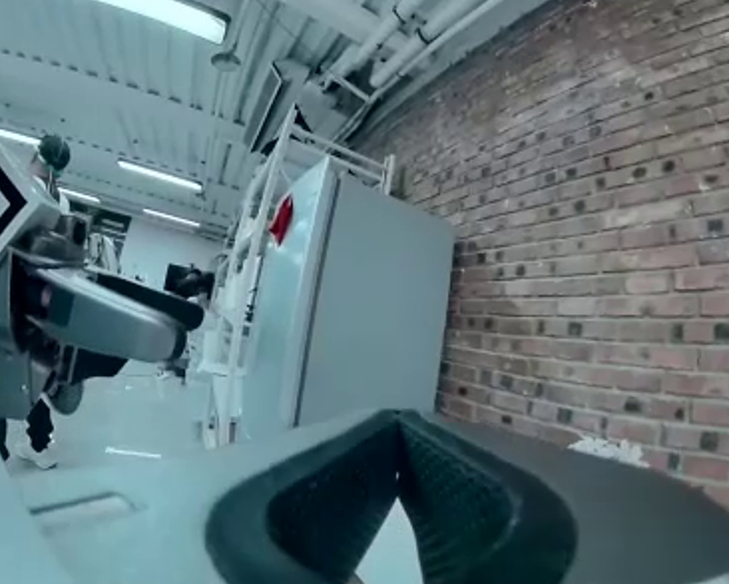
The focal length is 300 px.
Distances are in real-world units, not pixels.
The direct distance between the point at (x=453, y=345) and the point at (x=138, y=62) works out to 3.07 m.
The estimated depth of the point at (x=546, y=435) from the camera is 0.71 m.
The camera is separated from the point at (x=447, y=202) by 1.23 m.
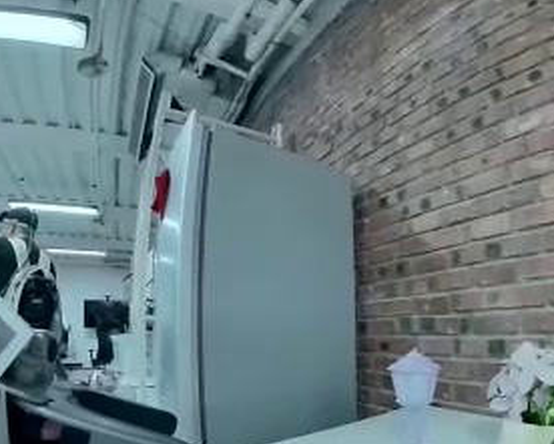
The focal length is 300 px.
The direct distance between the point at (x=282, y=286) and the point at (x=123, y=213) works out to 3.28 m.
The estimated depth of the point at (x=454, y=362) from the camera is 0.62 m.
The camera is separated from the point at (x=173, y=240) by 0.75 m.
